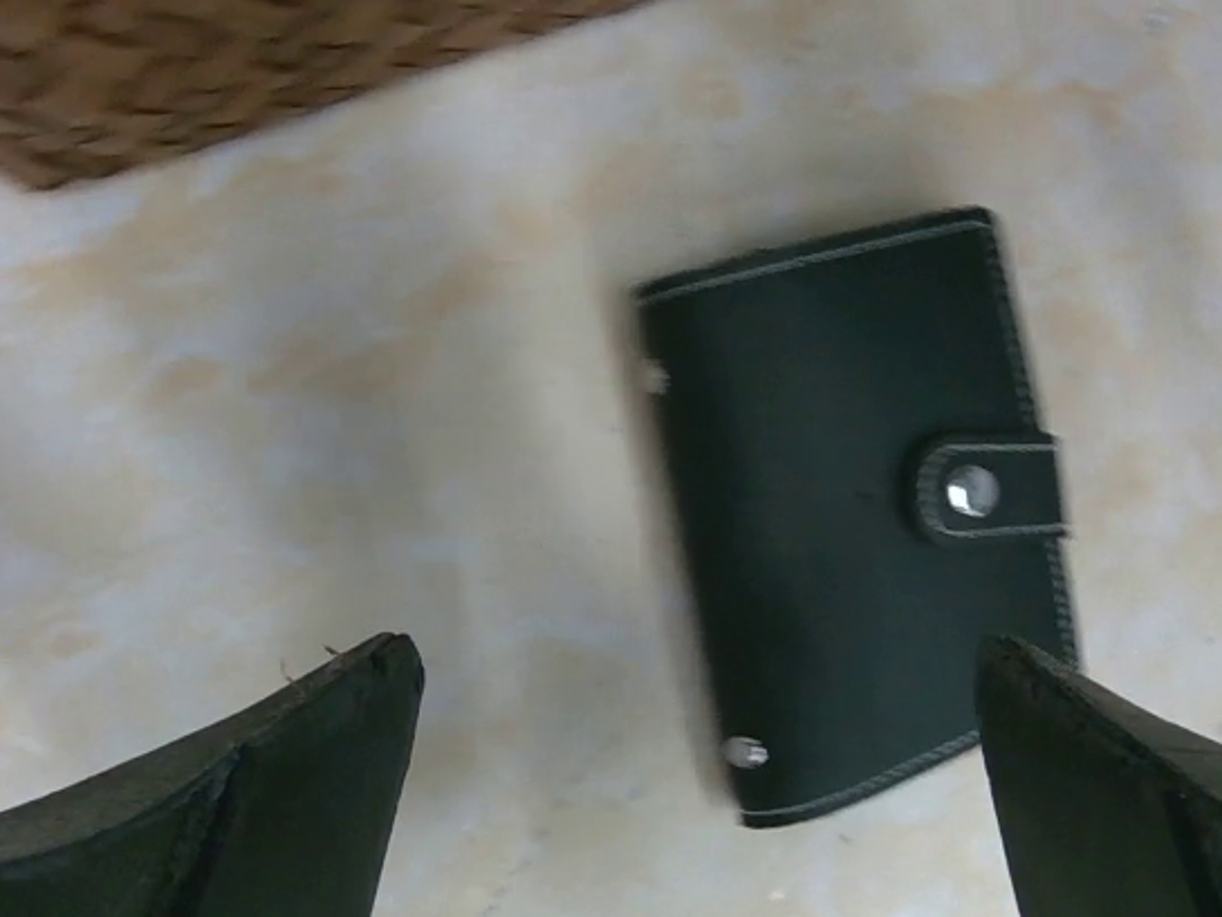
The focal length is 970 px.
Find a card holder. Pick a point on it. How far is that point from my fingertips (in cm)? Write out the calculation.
Where the fingertips would meet: at (693, 662), depth ≈ 14.9 cm
Card holder: at (857, 447), depth ≈ 18.4 cm
Ahead = object depth - fingertip depth = 18.4 - 14.9 = 3.5 cm
Right of the fingertips ≈ 3.1 cm
Down from the fingertips ≈ -3.6 cm
Straight-line distance = √(ahead² + right² + down²) = √(3.5² + 3.1² + (-3.6)²) = 5.9 cm
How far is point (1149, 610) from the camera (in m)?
0.232
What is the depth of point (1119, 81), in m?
0.217
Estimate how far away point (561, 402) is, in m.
0.181
